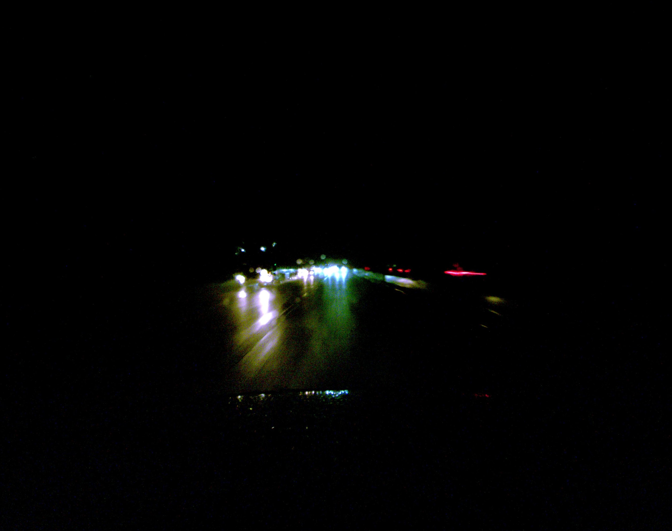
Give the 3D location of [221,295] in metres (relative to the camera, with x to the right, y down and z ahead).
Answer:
(-7.43, 1.96, 15.41)

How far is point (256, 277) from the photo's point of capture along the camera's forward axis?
20.6 meters

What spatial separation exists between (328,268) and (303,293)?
213 feet

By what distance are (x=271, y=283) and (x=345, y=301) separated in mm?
12775

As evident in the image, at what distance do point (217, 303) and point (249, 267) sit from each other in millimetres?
8791

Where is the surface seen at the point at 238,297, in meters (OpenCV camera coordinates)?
(-5.92, 1.91, 14.42)

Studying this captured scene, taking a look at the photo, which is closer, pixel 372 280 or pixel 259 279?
pixel 259 279

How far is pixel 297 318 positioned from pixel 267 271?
1402cm

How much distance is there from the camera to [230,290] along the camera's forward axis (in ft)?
61.9

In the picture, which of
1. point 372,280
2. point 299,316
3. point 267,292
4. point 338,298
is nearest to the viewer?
point 299,316

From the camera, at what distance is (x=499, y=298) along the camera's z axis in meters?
6.02

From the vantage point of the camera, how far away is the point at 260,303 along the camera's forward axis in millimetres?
11556

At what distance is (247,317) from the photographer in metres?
8.21

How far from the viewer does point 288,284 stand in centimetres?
2381

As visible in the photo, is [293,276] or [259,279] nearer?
[259,279]

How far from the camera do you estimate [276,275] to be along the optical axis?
78.0ft

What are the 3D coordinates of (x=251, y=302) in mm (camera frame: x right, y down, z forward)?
(-4261, 1835, 11947)

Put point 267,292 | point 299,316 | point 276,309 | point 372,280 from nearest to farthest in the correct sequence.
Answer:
point 299,316, point 276,309, point 267,292, point 372,280

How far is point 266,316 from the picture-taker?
8360mm

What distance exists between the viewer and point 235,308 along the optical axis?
33.7 ft

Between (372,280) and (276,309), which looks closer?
(276,309)

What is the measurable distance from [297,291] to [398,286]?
6968 millimetres

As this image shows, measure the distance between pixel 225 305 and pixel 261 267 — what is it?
31.3 feet
